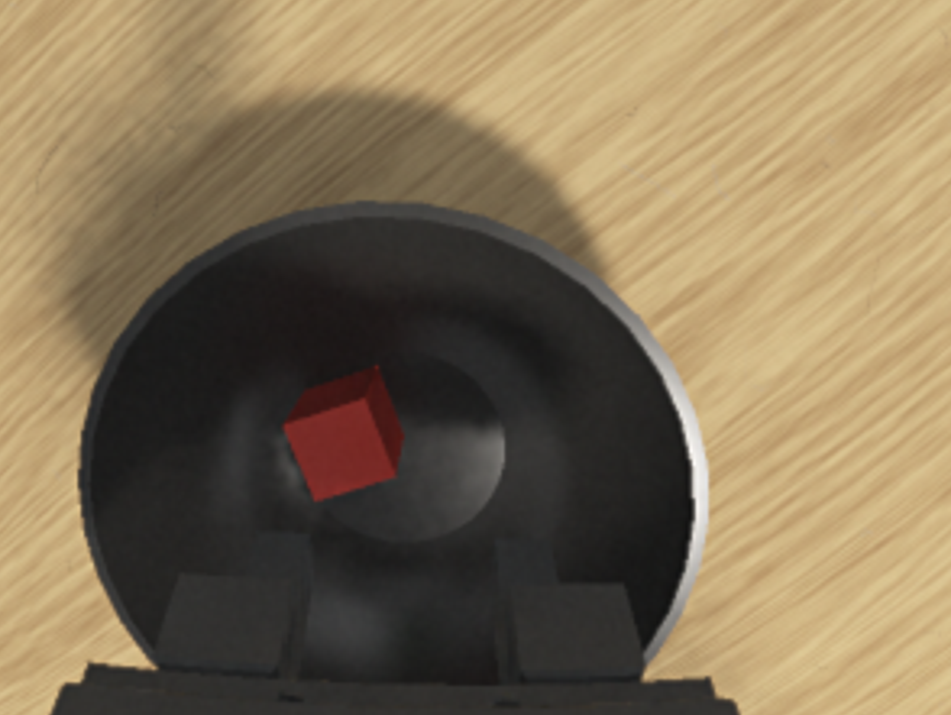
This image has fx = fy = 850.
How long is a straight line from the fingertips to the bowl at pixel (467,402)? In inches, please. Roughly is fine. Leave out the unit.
2
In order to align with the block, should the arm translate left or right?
left
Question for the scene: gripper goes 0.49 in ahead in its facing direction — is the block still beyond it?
yes
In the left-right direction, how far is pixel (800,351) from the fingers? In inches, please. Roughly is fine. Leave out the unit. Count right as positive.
+4
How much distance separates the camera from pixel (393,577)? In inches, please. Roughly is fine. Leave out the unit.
9
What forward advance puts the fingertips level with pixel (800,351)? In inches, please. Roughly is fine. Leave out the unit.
2
